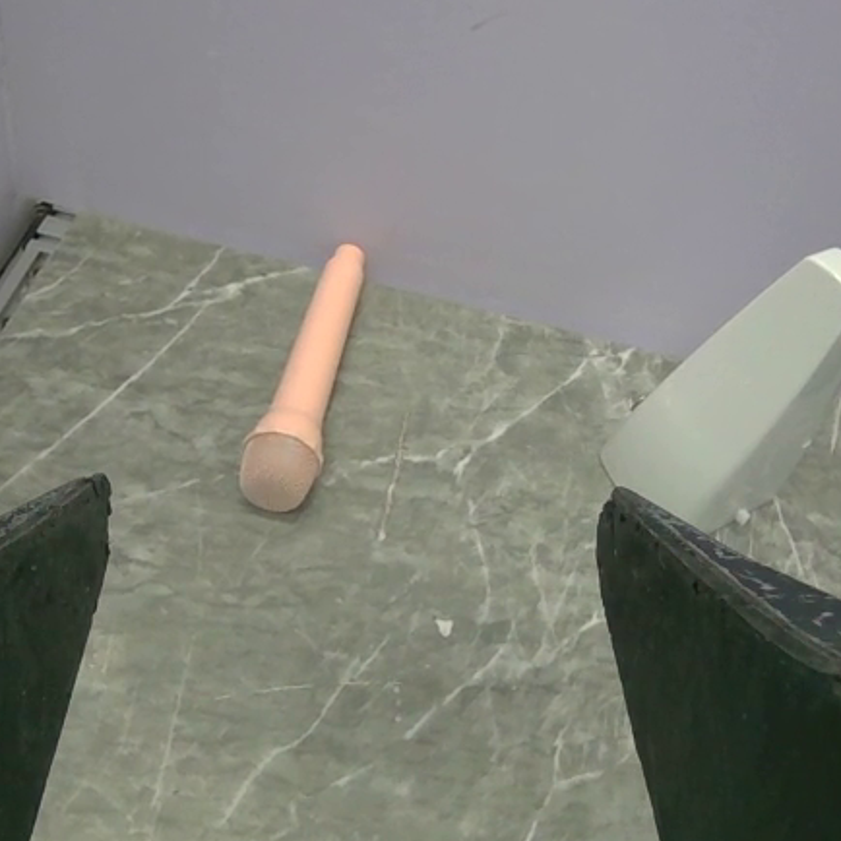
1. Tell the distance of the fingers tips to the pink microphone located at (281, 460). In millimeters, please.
345 mm
